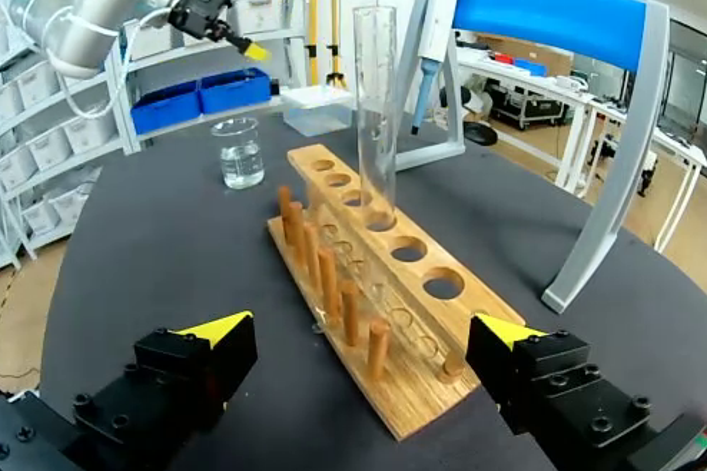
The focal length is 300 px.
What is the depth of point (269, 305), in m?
0.23
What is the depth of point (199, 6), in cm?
34.9
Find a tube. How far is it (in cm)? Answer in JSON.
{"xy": [375, 20], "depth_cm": 11.4}
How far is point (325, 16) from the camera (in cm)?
196.6
